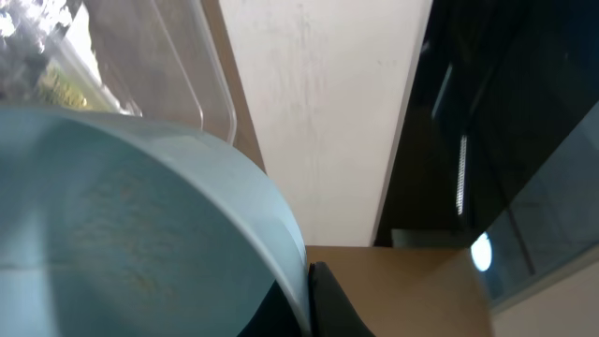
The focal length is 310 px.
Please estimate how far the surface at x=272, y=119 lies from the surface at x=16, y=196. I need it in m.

0.644 m

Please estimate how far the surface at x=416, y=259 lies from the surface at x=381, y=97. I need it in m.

0.858 m

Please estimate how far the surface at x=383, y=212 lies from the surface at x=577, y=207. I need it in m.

0.649 m

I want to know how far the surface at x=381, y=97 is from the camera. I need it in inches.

26.4 in

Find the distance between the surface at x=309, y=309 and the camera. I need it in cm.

7.1 cm

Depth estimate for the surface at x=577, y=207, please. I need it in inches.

40.6 in

